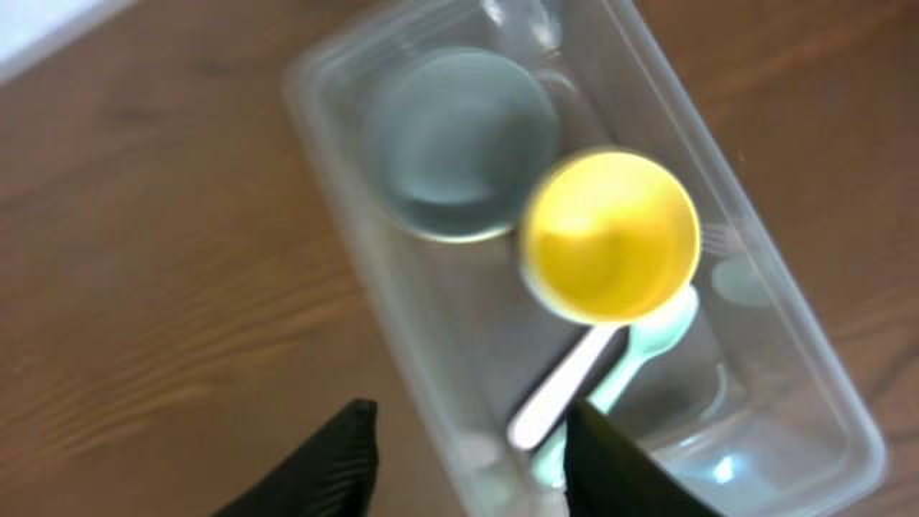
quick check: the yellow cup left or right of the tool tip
right

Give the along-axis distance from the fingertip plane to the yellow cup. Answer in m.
0.166 m

